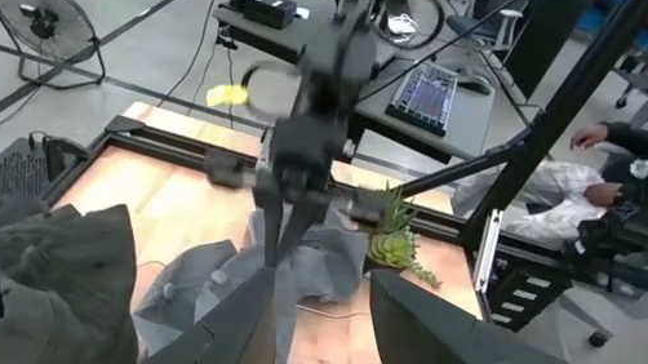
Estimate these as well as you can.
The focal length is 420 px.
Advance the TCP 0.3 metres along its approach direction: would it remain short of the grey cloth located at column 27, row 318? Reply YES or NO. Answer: NO
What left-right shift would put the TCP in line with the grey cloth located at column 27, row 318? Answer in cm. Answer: 21.9 centimetres to the left
